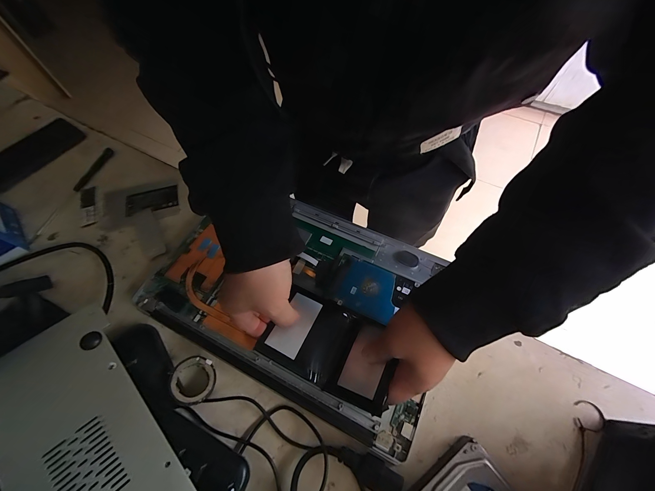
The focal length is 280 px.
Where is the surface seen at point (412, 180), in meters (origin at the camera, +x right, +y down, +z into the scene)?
(0.145, -0.111, 0.471)

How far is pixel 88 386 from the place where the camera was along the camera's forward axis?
24.7cm

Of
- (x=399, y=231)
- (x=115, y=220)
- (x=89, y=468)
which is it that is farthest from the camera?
(x=399, y=231)

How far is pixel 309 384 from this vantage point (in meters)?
0.294

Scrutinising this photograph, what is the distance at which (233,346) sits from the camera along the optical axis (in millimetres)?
319

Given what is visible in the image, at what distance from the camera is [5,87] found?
578 mm

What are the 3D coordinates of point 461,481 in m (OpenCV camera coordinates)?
(0.119, 0.210, 0.247)

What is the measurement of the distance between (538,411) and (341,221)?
310 millimetres

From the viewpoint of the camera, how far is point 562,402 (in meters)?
0.297

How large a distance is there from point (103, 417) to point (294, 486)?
0.590 ft

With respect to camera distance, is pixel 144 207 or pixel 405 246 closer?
pixel 405 246

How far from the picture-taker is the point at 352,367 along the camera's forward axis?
0.284 m

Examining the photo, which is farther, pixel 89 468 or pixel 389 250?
pixel 389 250

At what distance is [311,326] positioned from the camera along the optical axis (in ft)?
1.030

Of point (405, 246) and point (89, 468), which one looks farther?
point (405, 246)

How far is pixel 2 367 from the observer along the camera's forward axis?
245mm

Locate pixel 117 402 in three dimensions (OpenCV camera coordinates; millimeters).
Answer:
(-185, 139, 245)

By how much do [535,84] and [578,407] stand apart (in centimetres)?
33.0

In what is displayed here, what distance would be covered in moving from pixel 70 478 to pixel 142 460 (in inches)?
1.90

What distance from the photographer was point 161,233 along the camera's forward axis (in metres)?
0.403

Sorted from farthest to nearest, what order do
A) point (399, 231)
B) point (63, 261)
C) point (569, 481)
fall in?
point (399, 231) > point (63, 261) > point (569, 481)

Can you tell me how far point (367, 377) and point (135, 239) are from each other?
1.211ft

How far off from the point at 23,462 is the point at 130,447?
2.81 inches
